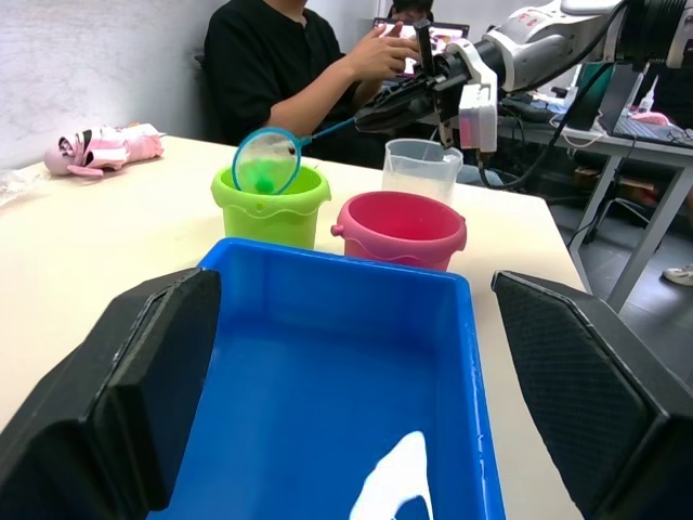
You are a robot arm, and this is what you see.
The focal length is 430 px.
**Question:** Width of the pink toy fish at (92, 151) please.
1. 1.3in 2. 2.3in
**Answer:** 2

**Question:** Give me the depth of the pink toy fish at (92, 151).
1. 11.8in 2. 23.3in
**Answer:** 2

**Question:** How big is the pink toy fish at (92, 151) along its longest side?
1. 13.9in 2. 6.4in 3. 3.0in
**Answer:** 2

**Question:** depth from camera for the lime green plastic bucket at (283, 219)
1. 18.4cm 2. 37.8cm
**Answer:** 2

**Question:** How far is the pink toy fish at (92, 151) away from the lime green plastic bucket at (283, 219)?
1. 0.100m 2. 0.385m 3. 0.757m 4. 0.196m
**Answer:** 2

